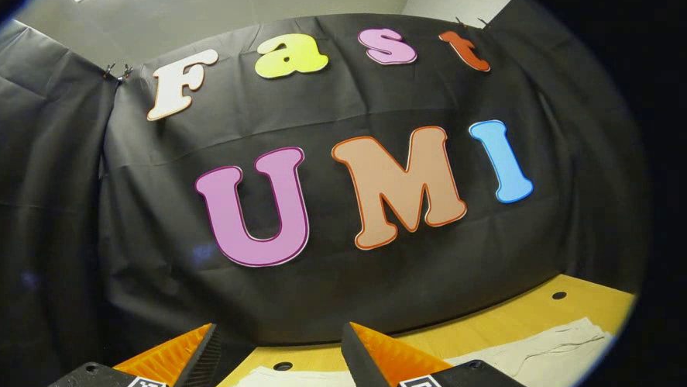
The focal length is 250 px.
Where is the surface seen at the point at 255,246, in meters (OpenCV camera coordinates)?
(-0.232, 0.159, 0.615)

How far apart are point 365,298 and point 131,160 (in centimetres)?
88.6

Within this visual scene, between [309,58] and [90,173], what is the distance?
873mm

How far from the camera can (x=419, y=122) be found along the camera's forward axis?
0.71 metres

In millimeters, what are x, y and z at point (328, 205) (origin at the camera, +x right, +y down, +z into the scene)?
(-40, 35, 653)

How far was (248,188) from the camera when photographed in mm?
635

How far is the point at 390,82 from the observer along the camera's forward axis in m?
0.73

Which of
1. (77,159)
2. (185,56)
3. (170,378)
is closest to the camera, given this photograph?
(170,378)

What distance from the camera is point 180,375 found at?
57 millimetres

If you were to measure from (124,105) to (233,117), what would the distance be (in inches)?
19.49

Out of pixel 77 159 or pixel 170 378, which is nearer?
pixel 170 378

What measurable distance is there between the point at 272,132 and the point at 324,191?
24.2cm

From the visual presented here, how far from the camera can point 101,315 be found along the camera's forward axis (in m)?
0.40

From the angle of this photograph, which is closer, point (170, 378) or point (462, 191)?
point (170, 378)

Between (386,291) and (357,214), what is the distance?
259mm

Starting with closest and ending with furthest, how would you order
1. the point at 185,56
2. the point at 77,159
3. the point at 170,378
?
the point at 170,378 → the point at 77,159 → the point at 185,56

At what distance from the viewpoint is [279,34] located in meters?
0.72

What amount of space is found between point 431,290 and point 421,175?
1.170ft

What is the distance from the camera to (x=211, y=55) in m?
0.66

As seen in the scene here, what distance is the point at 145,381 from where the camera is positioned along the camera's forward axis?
0.04 metres

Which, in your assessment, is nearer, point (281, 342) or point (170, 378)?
point (170, 378)

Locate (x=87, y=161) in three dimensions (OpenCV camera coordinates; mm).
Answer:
(-832, -161, 494)

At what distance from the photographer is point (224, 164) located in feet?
2.09
